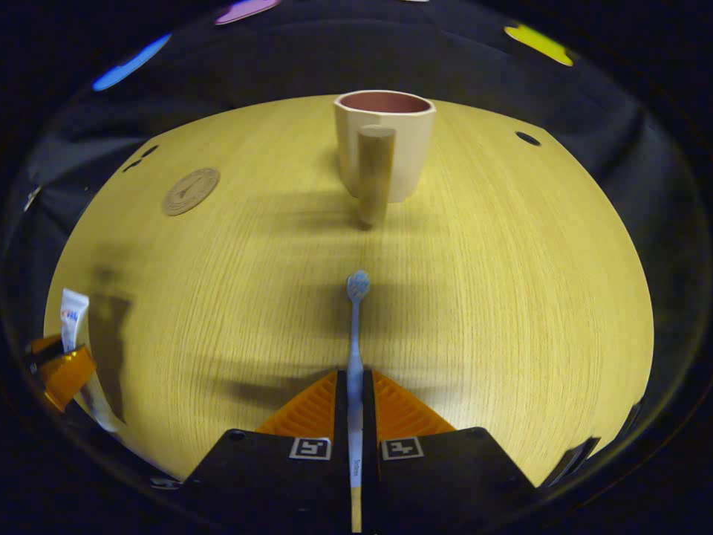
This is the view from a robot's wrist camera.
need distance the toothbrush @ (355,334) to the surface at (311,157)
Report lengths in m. 0.232m
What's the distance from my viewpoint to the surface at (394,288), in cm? 17.0cm
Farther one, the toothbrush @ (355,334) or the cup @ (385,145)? the toothbrush
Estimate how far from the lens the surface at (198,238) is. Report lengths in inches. 8.1in
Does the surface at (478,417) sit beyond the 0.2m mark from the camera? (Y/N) N
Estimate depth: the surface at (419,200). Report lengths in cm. 21.3cm
